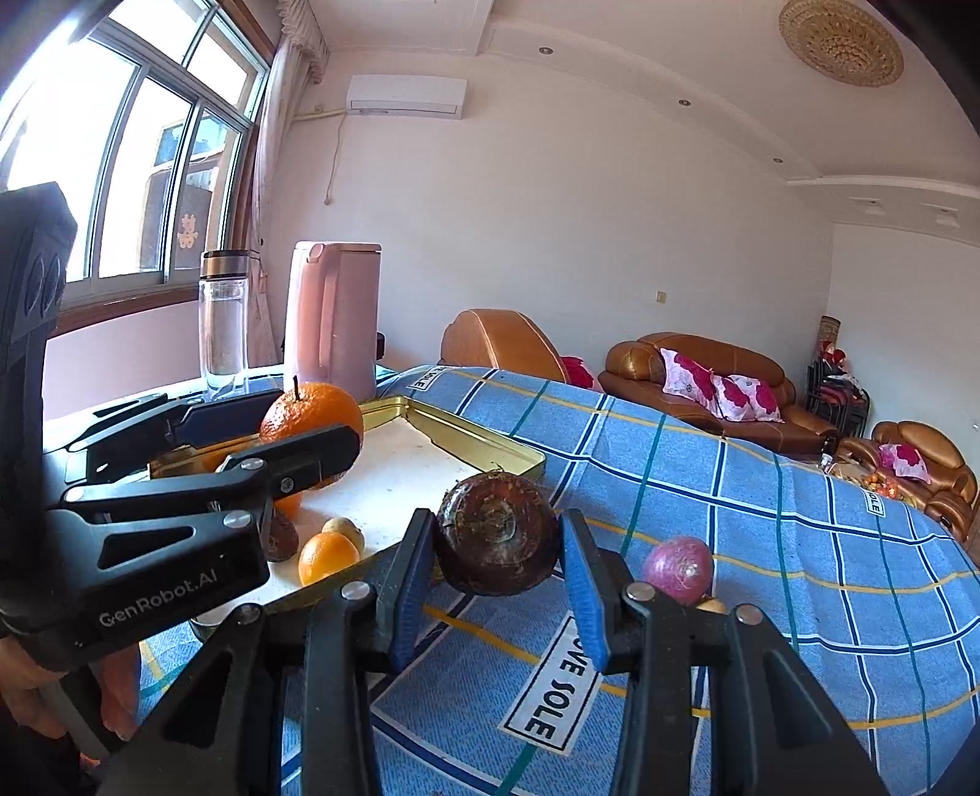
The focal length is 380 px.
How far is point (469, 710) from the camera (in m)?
0.140
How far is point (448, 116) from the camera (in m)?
1.877
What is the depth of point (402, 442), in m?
0.387
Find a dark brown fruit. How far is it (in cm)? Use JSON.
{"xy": [498, 540], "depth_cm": 10.8}
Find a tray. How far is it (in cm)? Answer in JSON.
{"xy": [420, 449], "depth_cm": 38.4}
